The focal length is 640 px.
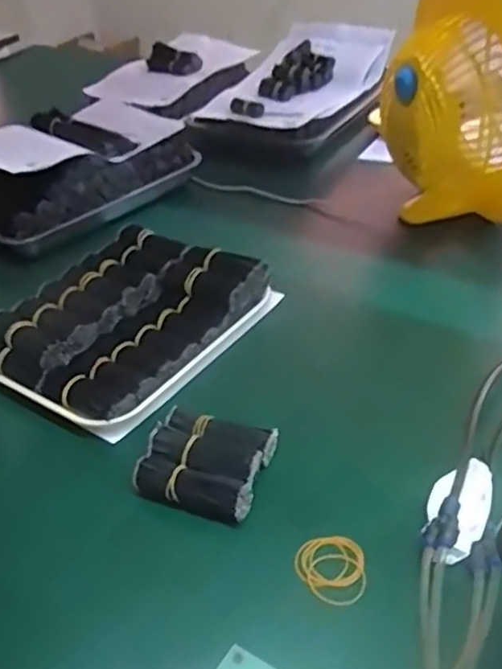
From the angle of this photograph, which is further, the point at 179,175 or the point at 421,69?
the point at 179,175

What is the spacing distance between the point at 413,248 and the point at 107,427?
0.590 metres

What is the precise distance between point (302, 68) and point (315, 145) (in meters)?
0.189

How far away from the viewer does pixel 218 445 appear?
1.861ft

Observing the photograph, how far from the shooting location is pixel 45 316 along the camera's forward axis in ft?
2.331

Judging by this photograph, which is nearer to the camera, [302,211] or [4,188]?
[4,188]

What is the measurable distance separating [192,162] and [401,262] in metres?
0.362

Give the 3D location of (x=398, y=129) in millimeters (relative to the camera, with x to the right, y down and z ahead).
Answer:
(182, -249, 862)

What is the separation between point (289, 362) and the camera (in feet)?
3.206

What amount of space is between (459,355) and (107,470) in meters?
0.522

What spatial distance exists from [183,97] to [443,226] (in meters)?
0.595

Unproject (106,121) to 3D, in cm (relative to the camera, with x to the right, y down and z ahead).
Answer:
(-26.1, -36.8, 118.8)

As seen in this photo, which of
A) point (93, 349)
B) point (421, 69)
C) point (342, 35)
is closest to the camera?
point (93, 349)

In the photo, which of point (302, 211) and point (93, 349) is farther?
point (302, 211)

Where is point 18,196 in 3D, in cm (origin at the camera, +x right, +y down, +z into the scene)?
(-33.0, -18.8, 91.8)

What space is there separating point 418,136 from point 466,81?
0.074 meters

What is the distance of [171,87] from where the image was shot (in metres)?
1.306

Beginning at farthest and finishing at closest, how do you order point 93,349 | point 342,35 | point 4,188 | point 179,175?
point 342,35, point 179,175, point 4,188, point 93,349

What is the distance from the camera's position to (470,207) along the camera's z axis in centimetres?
91.1

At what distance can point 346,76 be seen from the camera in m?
1.218

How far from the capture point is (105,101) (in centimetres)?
123.0

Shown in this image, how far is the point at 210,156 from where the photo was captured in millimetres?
1078

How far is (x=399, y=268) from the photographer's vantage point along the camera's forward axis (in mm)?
1004
